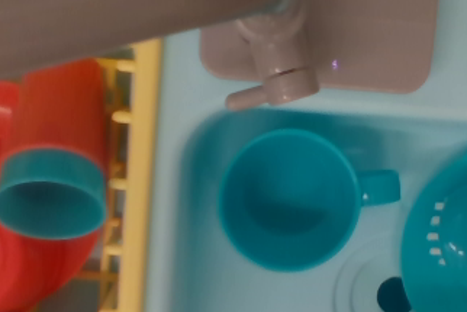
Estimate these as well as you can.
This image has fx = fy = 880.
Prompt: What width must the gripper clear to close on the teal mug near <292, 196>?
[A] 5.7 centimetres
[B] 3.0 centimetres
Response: A

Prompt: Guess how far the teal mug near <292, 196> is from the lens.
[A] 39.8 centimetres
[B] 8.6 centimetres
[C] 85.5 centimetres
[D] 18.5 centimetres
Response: A

